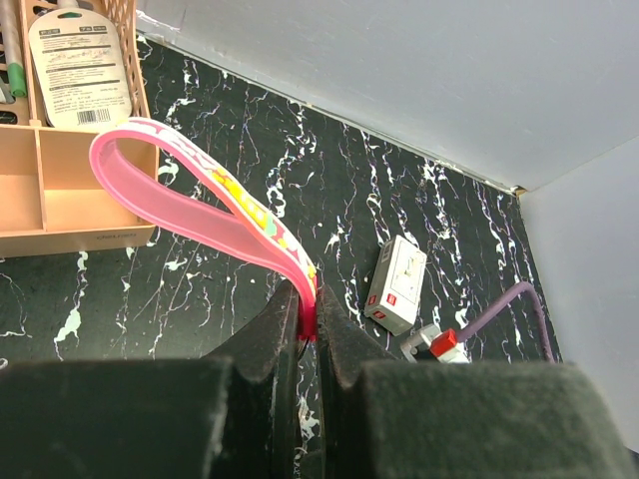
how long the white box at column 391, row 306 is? approx. 4.6 inches
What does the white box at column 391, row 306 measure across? approx. 2.4 inches
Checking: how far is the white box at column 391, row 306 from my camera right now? approx. 17.9 inches
